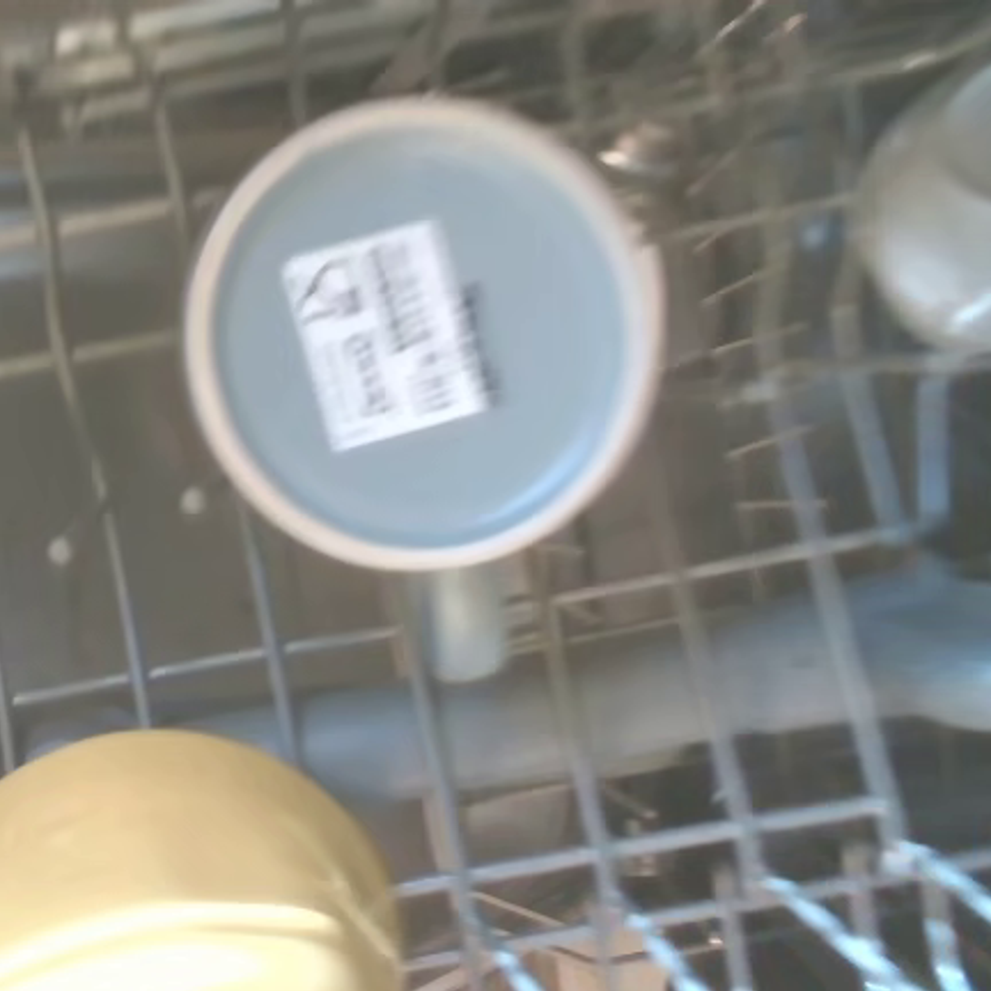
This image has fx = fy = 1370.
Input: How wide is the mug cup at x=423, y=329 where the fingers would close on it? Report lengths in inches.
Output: About 3.0 in
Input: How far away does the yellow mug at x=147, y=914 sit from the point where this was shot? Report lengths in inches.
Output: About 9.3 in
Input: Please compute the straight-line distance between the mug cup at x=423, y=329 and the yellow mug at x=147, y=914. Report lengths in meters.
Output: About 0.109 m
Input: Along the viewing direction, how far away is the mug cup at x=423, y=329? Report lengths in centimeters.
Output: About 22.5 cm
